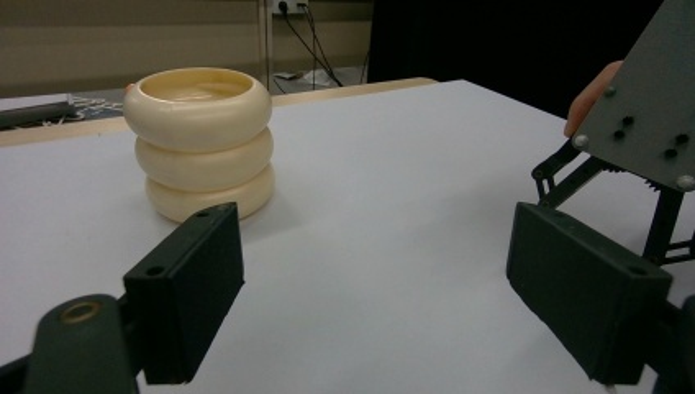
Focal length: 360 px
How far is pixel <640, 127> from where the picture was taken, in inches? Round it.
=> about 7in
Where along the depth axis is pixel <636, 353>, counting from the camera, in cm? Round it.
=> about 7cm
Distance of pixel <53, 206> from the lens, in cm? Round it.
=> about 28cm
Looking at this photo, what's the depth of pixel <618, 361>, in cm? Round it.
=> about 7cm
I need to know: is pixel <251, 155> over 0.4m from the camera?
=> nope
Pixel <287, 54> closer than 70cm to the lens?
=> nope
